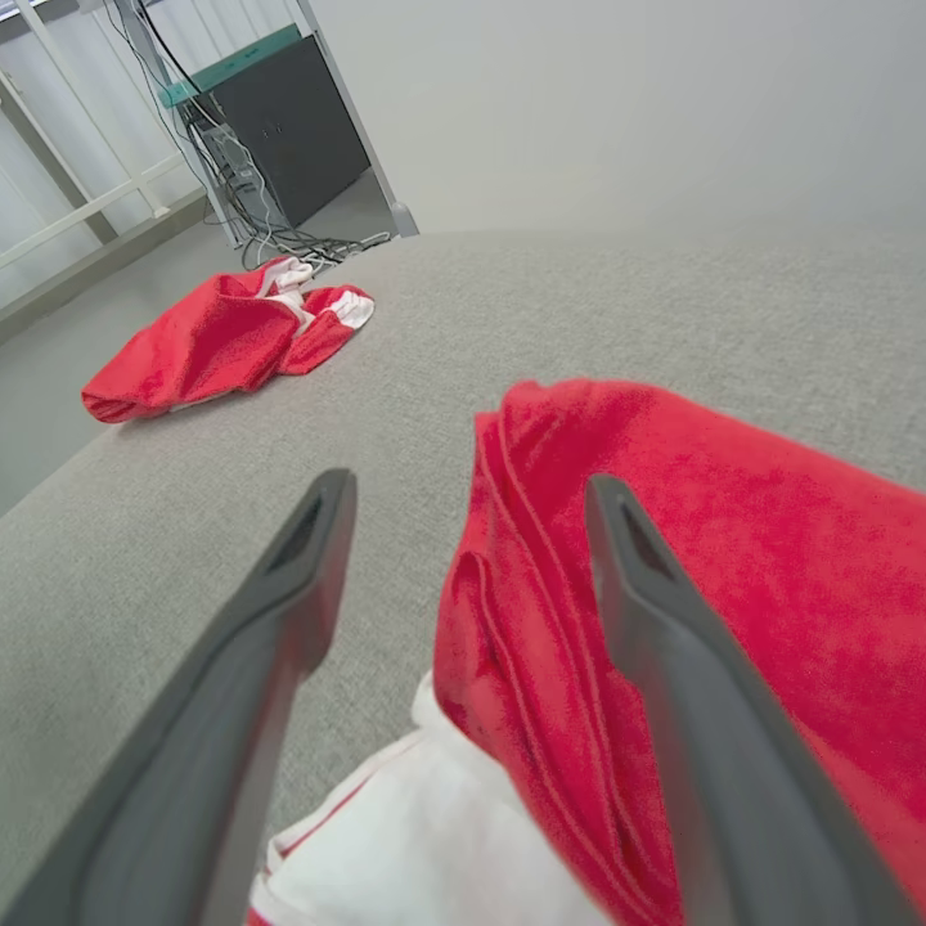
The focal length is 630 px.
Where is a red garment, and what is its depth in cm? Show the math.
Location: (250, 329)
Edges: (105, 365), (370, 298)
Apparent size = sqrt((370 - 105)**2 + (365 - 298)**2) = 273 px
Actual size ~ 18.2 cm
Depth = focal length * actual size / apparent size = 630 * 18.2 / 273 = 42.0 cm
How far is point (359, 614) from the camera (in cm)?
21.8
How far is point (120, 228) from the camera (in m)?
2.976
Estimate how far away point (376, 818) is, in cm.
14.9
